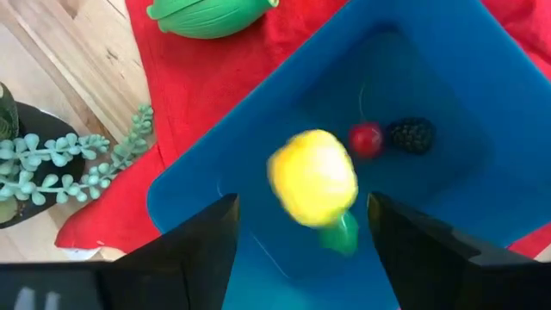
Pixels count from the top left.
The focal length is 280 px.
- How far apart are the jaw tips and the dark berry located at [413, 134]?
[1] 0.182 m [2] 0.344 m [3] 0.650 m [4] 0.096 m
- 4
